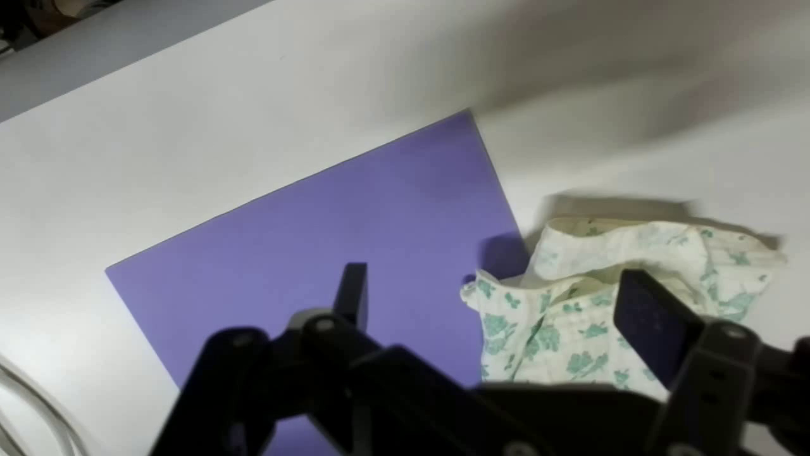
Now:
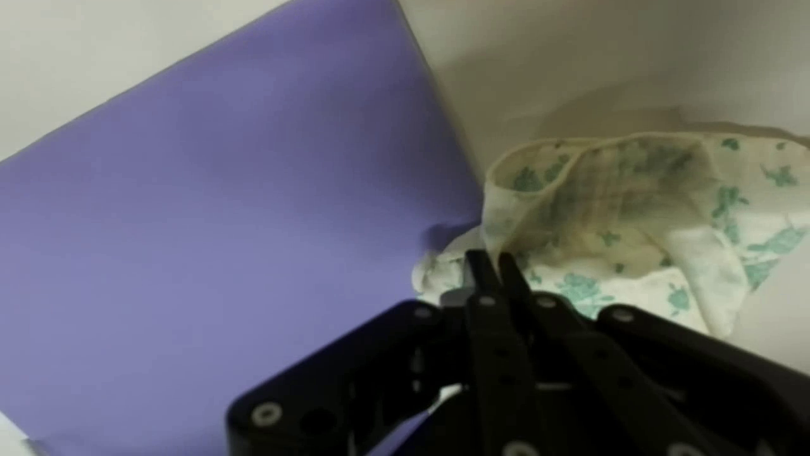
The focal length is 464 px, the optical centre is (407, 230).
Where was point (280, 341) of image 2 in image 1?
hidden
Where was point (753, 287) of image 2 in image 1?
hidden
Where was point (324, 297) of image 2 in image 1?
[414, 320]
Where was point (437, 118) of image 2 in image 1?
[502, 204]
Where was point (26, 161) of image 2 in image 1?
[238, 215]
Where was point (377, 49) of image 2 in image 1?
[467, 160]
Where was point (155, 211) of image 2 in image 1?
[311, 252]
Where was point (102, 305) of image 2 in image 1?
[263, 313]
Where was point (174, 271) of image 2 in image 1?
[315, 293]
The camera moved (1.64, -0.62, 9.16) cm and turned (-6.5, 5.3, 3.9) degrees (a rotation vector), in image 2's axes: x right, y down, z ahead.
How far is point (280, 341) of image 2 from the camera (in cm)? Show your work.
Same point in image 1: hidden, so can't triangulate
Depth by eye: about 21.2 cm
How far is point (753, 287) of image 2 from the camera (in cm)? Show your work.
Same point in image 1: hidden, so can't triangulate
Depth by eye: about 17.7 cm
